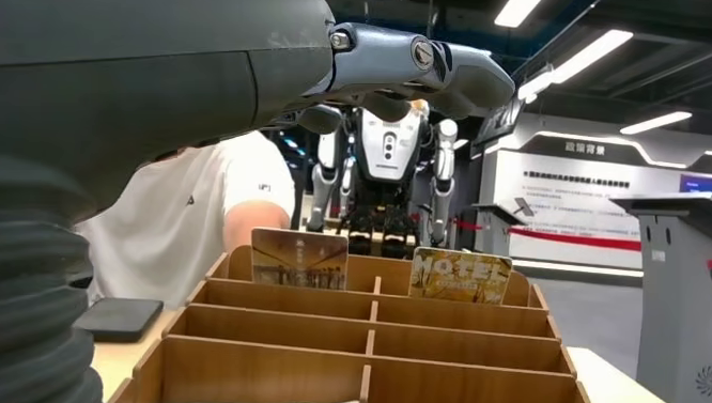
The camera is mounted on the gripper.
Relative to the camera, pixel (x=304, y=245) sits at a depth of 0.277 meters.
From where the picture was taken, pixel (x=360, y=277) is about 0.308 meters away.
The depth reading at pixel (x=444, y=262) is 0.263 meters.
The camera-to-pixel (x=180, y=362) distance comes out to 0.237 meters.
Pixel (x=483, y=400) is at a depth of 0.225 meters.
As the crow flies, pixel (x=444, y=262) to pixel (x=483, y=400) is 0.077 meters.
